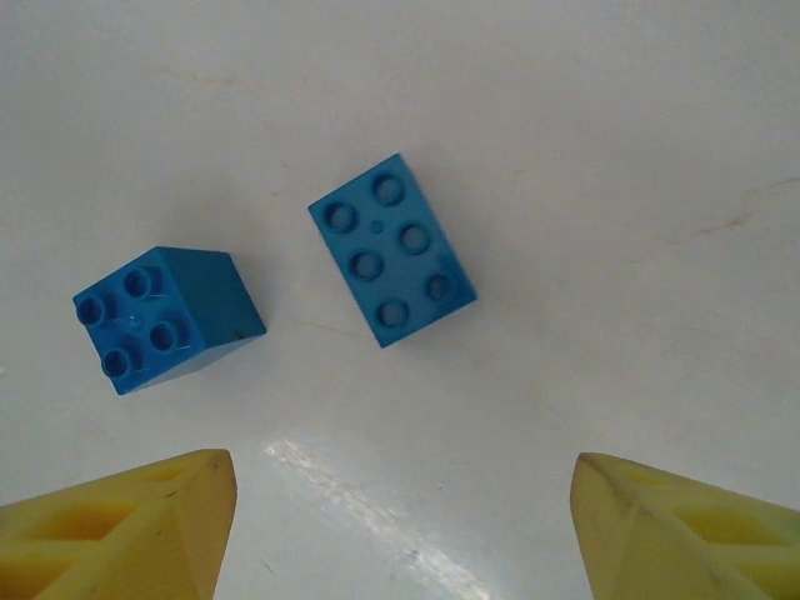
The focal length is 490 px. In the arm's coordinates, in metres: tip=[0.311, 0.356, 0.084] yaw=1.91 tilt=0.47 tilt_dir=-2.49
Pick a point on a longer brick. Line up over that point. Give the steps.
Longer brick: pixel (390, 248)
Where the gripper would land: (434, 400)
Error right in the picture ≈ -0.012 m
Error up in the picture ≈ 0.048 m
Picture right, in the arm's axes = (cos(yaw), sin(yaw)) = (cos(1.91), sin(1.91)) = (-0.333, 0.943)
Picture up, in the arm's axes = (-sin(yaw), cos(yaw)) = (-0.943, -0.333)
Move = error right * picture right + error up * picture up = -0.012 * (-0.333, 0.943) + 0.048 * (-0.943, -0.333) = (-0.041, -0.027) m
Goal = tip + move = (0.311, 0.356) + (-0.041, -0.027) = (0.270, 0.329) m
Distance to move = sqrt((-0.041)^2 + (-0.027)^2) = 0.049 m
Lined up before moving (within 0.02 m)? 0.049 >= 0.02, so no
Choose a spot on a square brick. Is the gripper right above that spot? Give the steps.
Square brick: pixel (166, 316)
Where the gripper would land: (434, 400)
Error right in the picture ≈ -0.070 m
Error up in the picture ≈ 0.028 m
Picture right, in the arm's axes = (cos(yaw), sin(yaw)) = (cos(1.91), sin(1.91)) = (-0.333, 0.943)
Picture up, in the arm's axes = (-sin(yaw), cos(yaw)) = (-0.943, -0.333)
Move = error right * picture right + error up * picture up = -0.070 * (-0.333, 0.943) + 0.028 * (-0.943, -0.333) = (-0.003, -0.075) m
Goal = tip + move = (0.311, 0.356) + (-0.003, -0.075) = (0.308, 0.281) m
Distance to move = sqrt((-0.003)^2 + (-0.075)^2) = 0.075 m
Lined up (within 0.02 m)? 0.075 >= 0.02, so no
